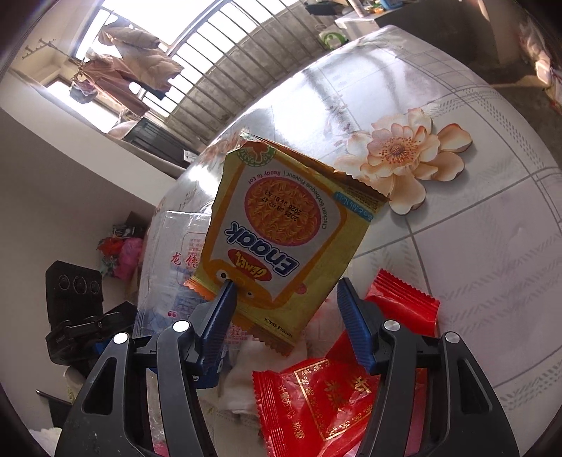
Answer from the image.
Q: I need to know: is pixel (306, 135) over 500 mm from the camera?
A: No.
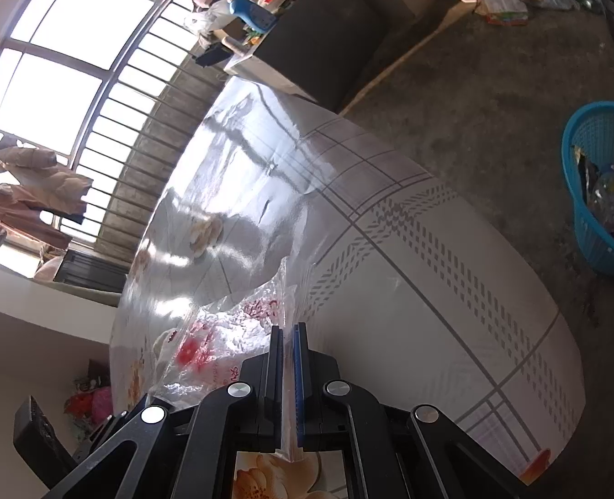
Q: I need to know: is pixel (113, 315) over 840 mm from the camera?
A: Yes.
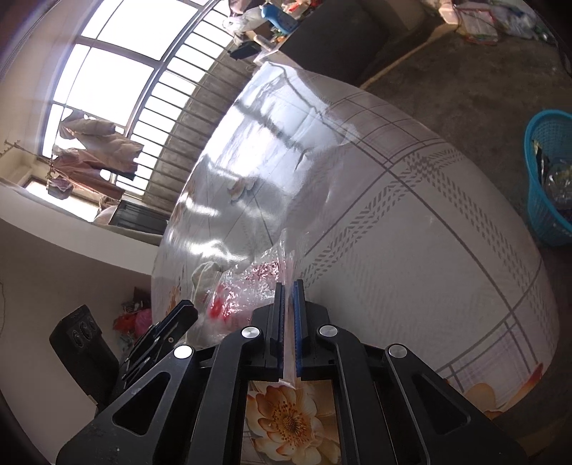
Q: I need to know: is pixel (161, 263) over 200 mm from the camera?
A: Yes.
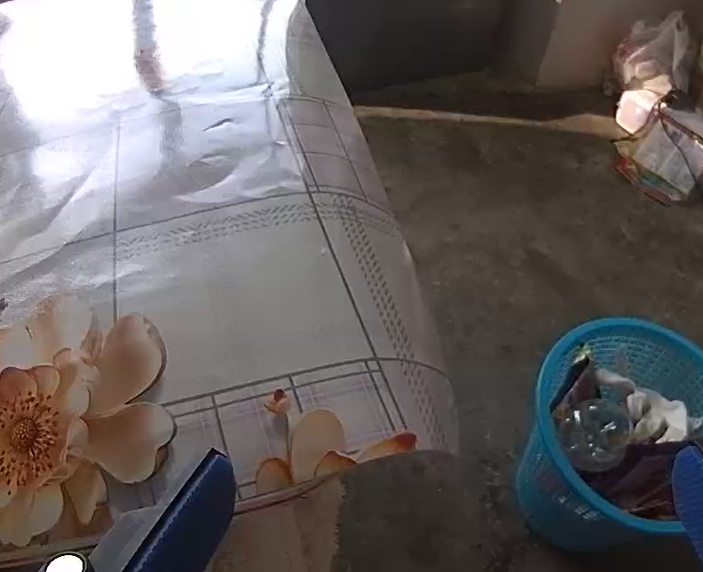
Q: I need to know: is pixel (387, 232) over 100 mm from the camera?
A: Yes.
